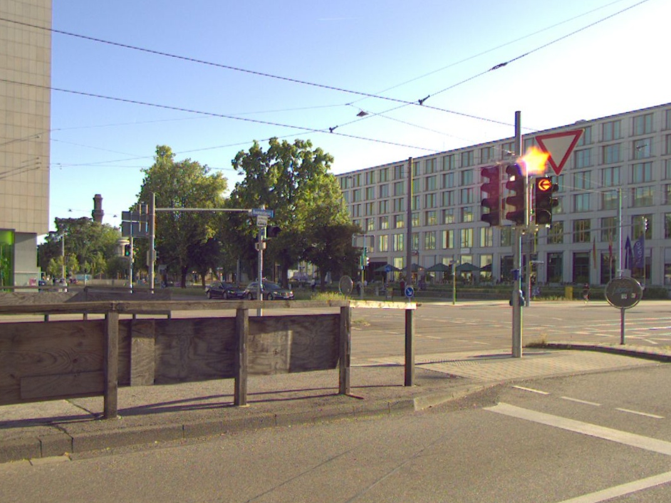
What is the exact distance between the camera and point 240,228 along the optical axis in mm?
68290

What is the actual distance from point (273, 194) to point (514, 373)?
5735cm

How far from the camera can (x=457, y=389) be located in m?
8.24

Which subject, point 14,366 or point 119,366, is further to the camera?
point 119,366

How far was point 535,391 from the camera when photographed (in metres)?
8.38

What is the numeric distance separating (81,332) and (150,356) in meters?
0.72

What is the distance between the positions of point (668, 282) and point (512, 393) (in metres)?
82.9

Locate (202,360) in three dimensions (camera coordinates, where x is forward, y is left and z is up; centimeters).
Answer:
(616, 137, -107)

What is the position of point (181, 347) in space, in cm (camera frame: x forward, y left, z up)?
(603, 156, -93)

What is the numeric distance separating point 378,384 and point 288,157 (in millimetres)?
60594

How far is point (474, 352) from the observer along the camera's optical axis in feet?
38.7

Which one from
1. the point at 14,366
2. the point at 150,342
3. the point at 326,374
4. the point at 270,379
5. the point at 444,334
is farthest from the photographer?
the point at 444,334

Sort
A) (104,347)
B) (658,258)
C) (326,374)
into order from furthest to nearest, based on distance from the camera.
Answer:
1. (658,258)
2. (326,374)
3. (104,347)

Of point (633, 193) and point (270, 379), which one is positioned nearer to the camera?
point (270, 379)

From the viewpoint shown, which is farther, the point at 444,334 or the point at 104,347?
the point at 444,334

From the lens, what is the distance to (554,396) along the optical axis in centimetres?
817

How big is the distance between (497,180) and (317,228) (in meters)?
47.8

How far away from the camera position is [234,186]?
235 ft

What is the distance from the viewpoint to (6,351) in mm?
4889

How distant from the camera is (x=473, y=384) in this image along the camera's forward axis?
28.4 feet

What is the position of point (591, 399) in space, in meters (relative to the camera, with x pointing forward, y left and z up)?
(8.16, -3.10, -1.76)

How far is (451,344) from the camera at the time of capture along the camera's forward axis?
13.7 m

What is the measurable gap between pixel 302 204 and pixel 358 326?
43205mm
